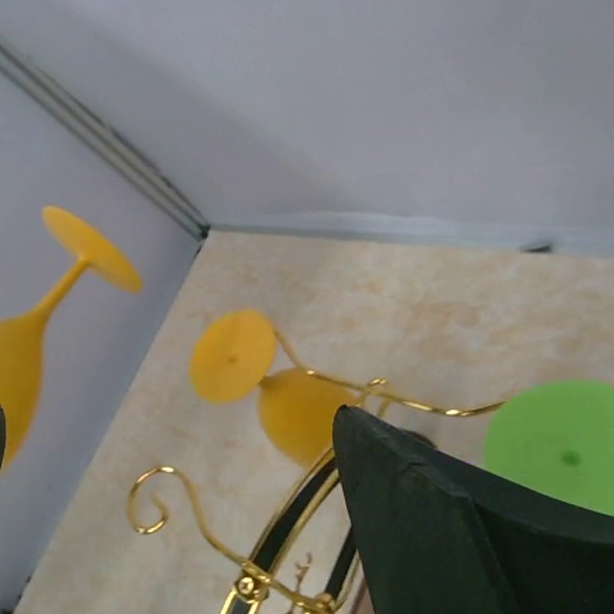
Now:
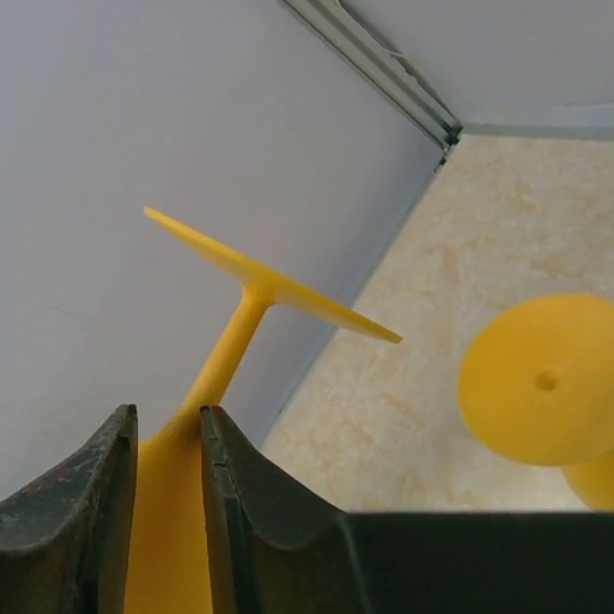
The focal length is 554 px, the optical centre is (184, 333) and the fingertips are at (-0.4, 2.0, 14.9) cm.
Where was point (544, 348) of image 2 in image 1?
[230, 342]
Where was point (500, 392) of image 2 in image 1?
[211, 370]
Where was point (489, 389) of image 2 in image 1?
[205, 369]
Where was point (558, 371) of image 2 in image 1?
[237, 352]
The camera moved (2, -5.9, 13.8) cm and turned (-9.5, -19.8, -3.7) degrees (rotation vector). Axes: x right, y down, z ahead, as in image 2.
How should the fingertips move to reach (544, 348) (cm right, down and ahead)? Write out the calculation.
Match in image 1: (230, 342)
Lens distortion: small
With the camera's turn undone = (230, 342) rotated by (9.5, 19.8, 3.7) degrees = (442, 255)
Shift in x = 442 - 544 = -102 px
Pixels from centre = 442 - 184 = 258 px
Depth = (focal length * move right - pixels from centre * move ahead) / shift = (554 * 2 - 258 * 13.8) / (-102) = (1108 - 3560.4) / (-102) = -2452.4 / (-102) = 24.0 cm
Right of the camera ~ 15.8 cm
Down from the camera ~ 0.6 cm
From the fingertips = (right, down, depth) - fingertips = (15.8, 0.6, 24.0) - (-0.4, 2.0, 14.9) = (16.2, -1.4, 9.1) cm
Would the fingertips close on that exact spot? no
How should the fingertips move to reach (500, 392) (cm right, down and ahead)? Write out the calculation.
Match in image 1: (211, 370)
Lens distortion: small
With the camera's turn undone = (211, 370) rotated by (9.5, 19.8, 3.7) degrees = (416, 285)
Shift in y = 285 - 392 = -107 px
Pixels from centre = 285 - 333 = -48 px
Depth = (focal length * move down - pixels from centre * move ahead) / shift = (554 * (-5.9) - (-48) * 13.8) / (-107) = (-3268.6 - (-662.4)) / (-107) = -2606.2 / (-107) = 24.4 cm
Right of the camera ~ 14.1 cm
Down from the camera ~ 2.6 cm
From the fingertips = (right, down, depth) - fingertips = (14.1, 2.6, 24.4) - (-0.4, 2.0, 14.9) = (14.5, 0.6, 9.5) cm
Would the fingertips close on that exact spot? no
